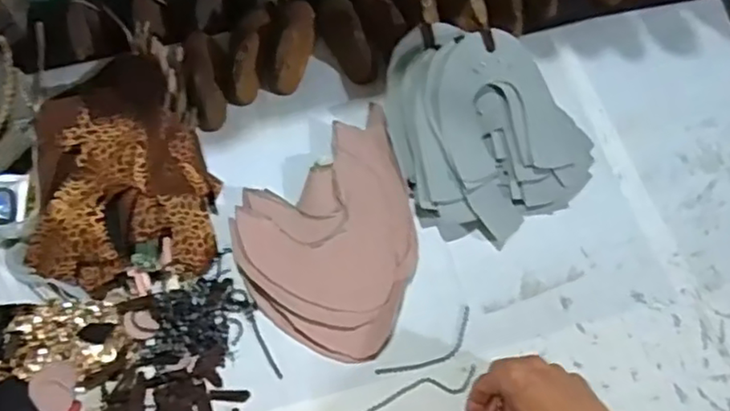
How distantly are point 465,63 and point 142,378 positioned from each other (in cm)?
47.6

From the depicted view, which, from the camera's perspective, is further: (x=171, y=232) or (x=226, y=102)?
(x=226, y=102)

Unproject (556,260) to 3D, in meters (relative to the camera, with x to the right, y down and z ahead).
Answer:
(0.210, 0.060, 0.727)

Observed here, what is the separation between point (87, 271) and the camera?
2.121ft

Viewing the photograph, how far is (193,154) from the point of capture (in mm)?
689

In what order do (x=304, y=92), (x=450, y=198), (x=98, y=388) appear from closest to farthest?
(x=98, y=388) → (x=450, y=198) → (x=304, y=92)

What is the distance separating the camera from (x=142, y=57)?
0.78 meters

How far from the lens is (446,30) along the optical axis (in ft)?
2.39

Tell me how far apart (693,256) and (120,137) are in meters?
0.63

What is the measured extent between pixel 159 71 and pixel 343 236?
0.999 ft

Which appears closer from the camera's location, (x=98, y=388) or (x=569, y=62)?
(x=98, y=388)

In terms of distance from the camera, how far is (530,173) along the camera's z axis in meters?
0.72

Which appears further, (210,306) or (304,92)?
(304,92)

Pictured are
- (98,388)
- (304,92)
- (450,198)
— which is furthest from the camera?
(304,92)

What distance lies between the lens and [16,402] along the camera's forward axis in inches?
23.96

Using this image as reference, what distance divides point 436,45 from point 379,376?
36.6 centimetres

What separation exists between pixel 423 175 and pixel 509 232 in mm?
115

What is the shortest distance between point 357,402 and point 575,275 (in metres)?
0.28

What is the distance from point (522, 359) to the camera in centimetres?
59.8

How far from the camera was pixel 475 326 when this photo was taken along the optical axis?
2.261 feet

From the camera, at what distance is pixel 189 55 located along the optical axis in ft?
2.52

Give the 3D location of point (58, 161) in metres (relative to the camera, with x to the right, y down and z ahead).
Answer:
(-0.325, -0.047, 0.657)

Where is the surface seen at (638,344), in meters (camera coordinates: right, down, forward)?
(0.282, 0.143, 0.694)
